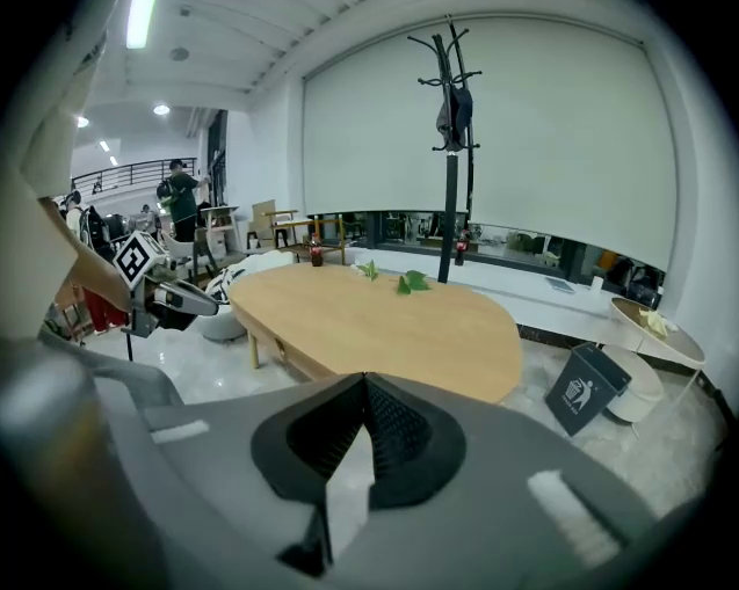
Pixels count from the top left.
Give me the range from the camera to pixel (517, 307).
88.7 centimetres
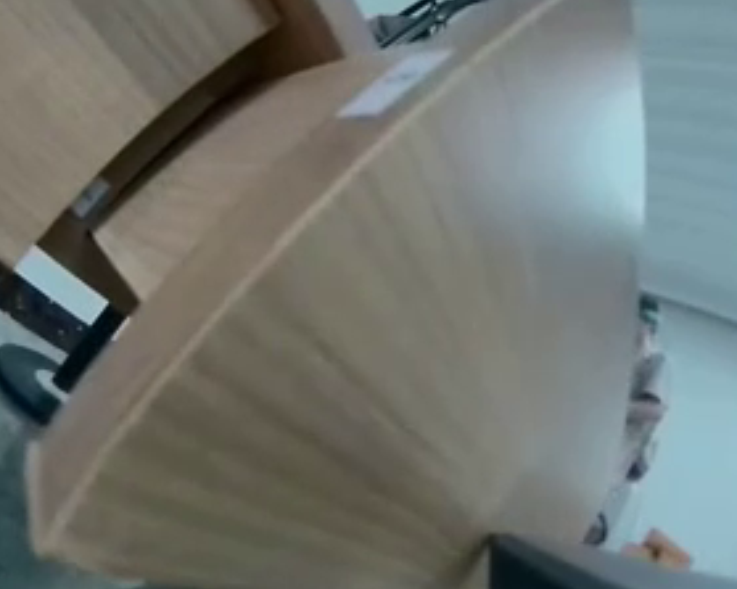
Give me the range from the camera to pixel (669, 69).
179.6 centimetres
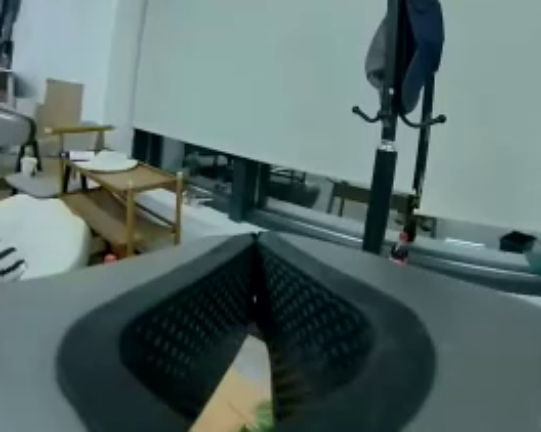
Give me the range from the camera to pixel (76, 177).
152.1 centimetres
